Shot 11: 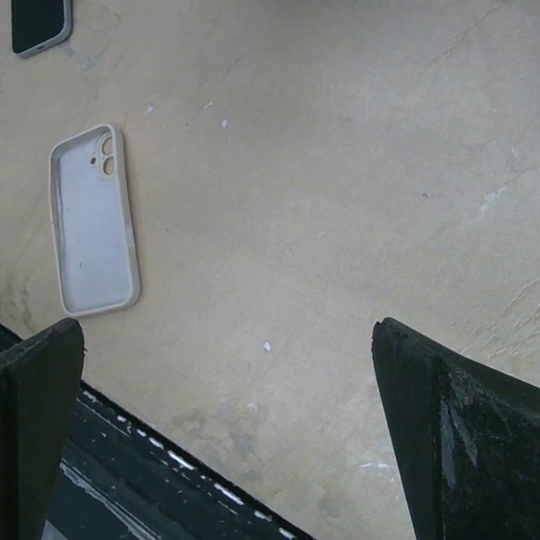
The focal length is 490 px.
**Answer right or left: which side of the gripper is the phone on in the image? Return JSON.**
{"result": "left"}

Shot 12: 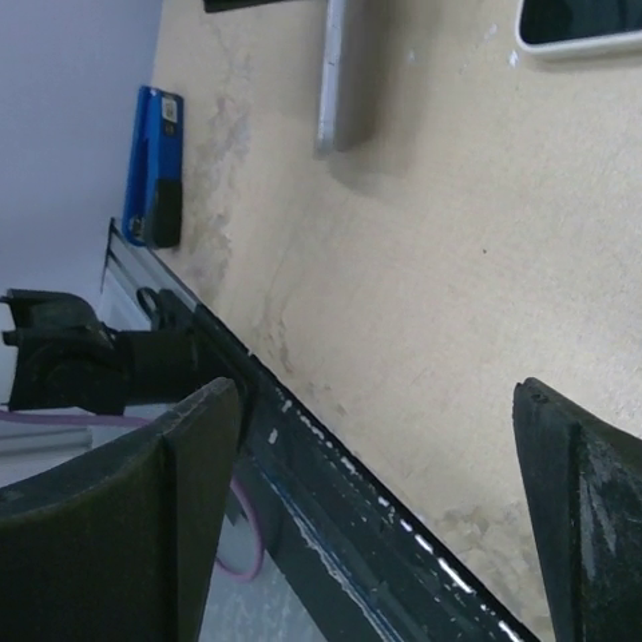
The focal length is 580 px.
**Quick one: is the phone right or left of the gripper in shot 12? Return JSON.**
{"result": "right"}

